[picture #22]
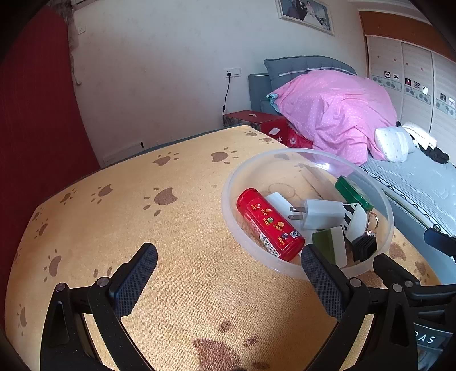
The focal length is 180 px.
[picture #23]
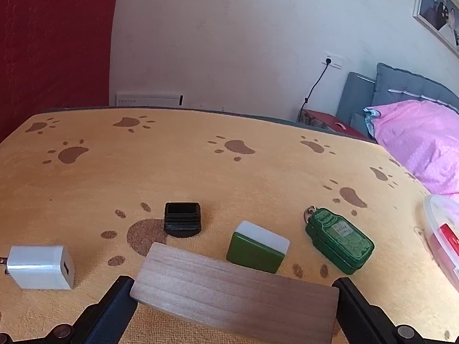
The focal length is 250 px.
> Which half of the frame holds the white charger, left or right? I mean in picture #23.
left
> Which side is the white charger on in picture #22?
right
